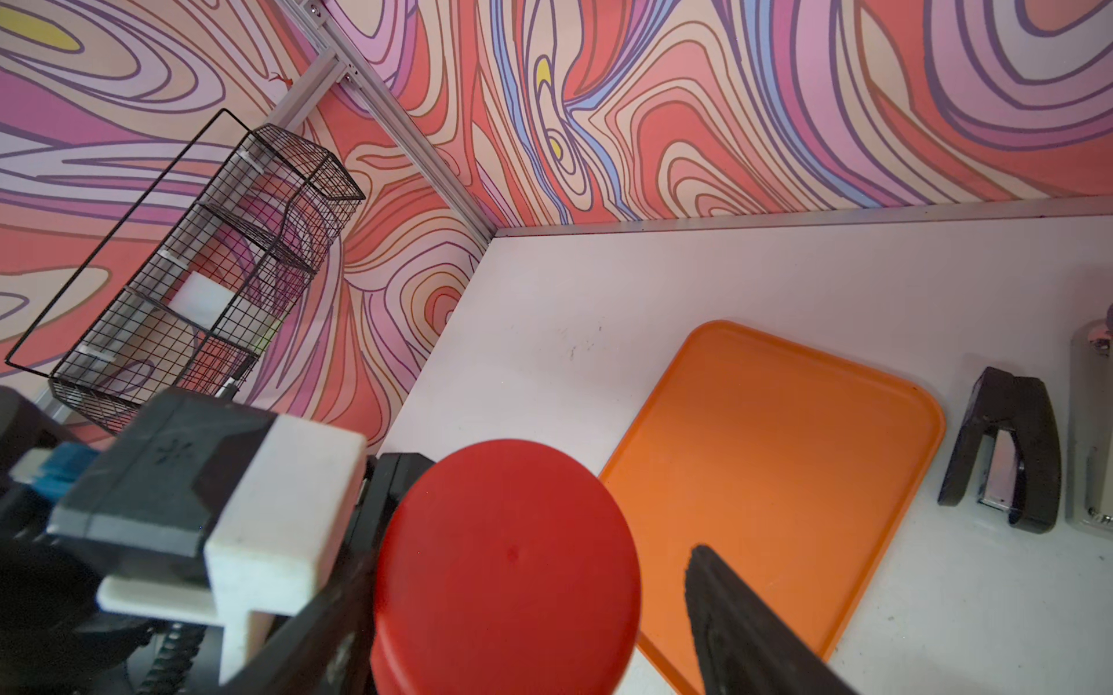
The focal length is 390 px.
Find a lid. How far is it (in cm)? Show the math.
Position in the image: (505, 570)
Endpoints: (377, 567), (639, 567)
Apparent size = 639 − 377 = 262 px
Actual size ≈ 6.0 cm
Distance from the camera = focal length × actual size ÷ apparent size = 390 × 6.0 ÷ 262 = 8.9 cm
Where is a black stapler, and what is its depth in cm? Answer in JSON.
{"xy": [1000, 447], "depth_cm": 27.7}
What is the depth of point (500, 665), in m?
0.076
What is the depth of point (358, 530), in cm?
15.1
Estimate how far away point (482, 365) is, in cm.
66.1
